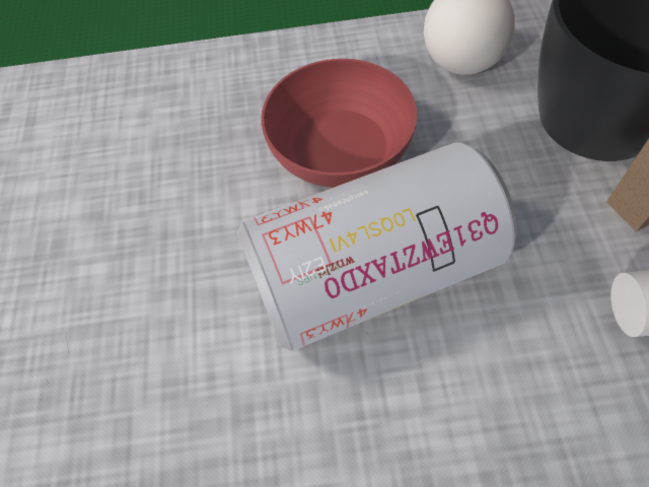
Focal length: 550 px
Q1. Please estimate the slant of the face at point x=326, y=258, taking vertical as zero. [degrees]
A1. 66 degrees

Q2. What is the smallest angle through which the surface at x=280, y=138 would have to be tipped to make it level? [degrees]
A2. 52 degrees

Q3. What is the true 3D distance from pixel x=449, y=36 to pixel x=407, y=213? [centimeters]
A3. 15.1 cm

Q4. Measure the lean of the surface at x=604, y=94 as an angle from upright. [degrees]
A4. 4 degrees

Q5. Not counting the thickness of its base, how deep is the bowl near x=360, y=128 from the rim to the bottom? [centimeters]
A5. 2.8 cm

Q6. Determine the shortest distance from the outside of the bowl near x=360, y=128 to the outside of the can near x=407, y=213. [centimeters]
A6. 1.0 cm

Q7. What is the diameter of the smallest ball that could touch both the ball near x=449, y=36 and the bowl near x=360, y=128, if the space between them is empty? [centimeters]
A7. 3.8 cm

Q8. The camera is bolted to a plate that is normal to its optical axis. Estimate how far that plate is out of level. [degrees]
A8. 30 degrees

